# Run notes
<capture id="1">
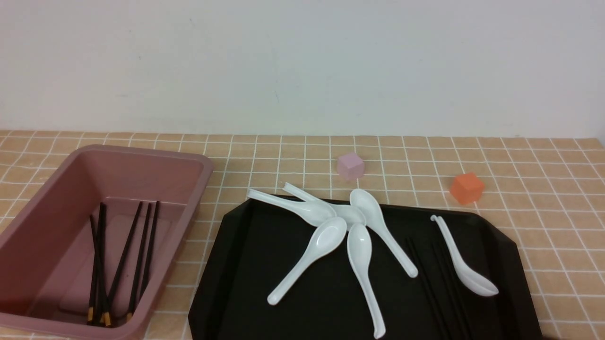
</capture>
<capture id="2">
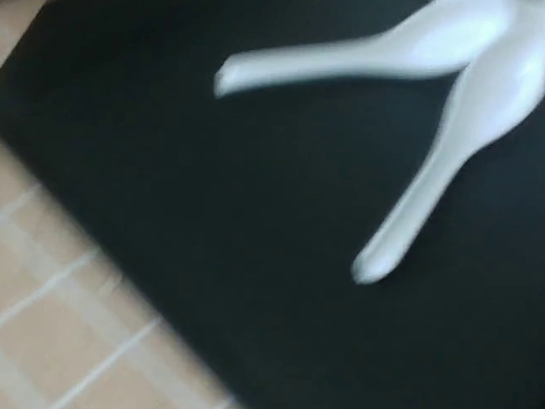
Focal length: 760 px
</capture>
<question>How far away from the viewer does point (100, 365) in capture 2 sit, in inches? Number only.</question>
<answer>12.6</answer>
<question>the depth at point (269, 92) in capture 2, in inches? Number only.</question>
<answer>16.4</answer>
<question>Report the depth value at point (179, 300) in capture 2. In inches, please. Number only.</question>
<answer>13.2</answer>
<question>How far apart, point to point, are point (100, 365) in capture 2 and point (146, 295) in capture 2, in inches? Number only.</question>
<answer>1.4</answer>
